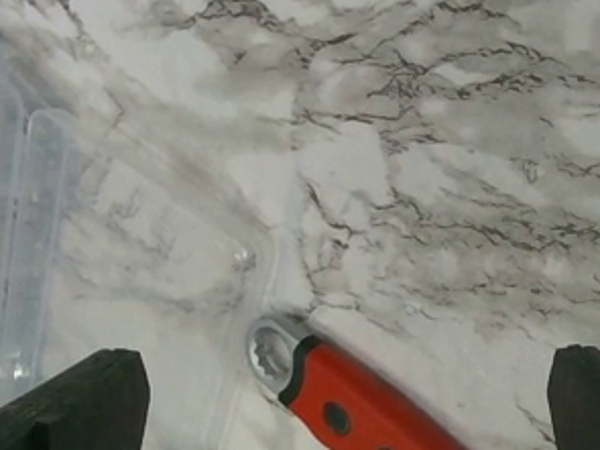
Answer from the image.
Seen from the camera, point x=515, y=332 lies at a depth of 0.254 m.
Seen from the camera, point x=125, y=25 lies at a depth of 0.367 m.
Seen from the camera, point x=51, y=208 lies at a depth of 0.427 m.
